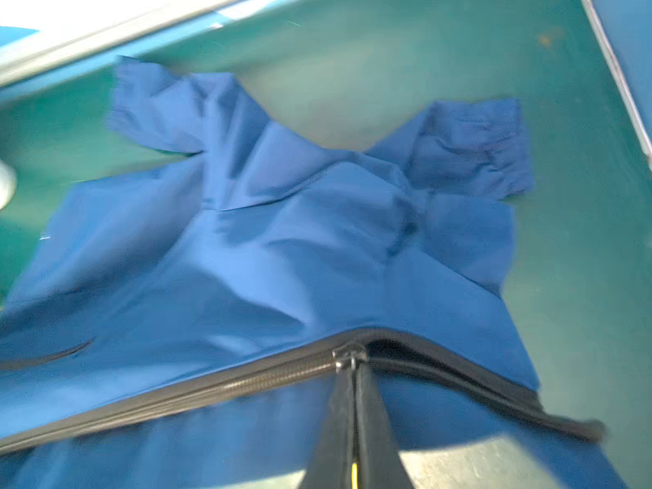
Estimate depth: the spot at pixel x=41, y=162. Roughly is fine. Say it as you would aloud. twenty-one inches
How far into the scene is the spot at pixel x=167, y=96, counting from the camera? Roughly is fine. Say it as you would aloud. sixteen inches
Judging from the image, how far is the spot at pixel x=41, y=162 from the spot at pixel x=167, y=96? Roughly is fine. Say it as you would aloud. twelve inches
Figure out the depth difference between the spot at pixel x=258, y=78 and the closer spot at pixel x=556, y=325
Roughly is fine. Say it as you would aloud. six inches
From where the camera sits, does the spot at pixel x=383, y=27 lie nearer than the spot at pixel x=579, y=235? no
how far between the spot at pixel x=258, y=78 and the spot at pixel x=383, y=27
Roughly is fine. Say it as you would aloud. eight inches
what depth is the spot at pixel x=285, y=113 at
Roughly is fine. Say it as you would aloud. sixteen inches
